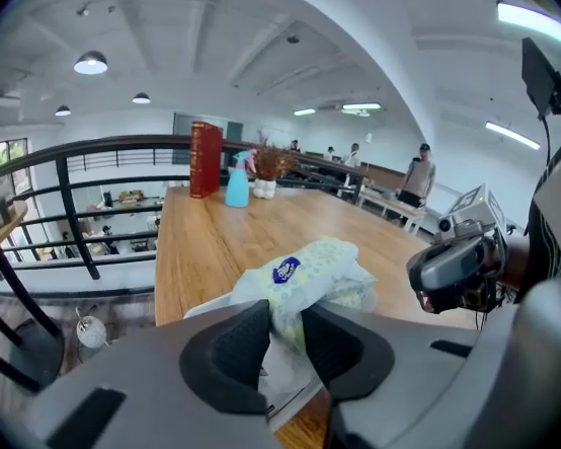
Q1. please estimate depth for pixel (373, 105)
Tell me briefly.
A1. Around 10.2 feet.

Q2. Is pixel (375, 172) more in the foreground than pixel (251, 126)? Return a boolean.
A2. true

Q3. Please report the distance between the lens and pixel (279, 88). Answer in a sentence.
A3. That's 13.4 feet.

Q4. Of the two, pixel (264, 185) and pixel (318, 200), which one is farther back? Answer in a sentence.
A4. Pixel (318, 200) sits farther back.

Q5. Looking at this photo, what's the depth of pixel (292, 135)? Tell me briefly.
A5. 19.2 feet.

Q6. What is the direct line distance between pixel (251, 126) and pixel (318, 200)? Tell me briefly.
A6. About 19.5 feet apart.

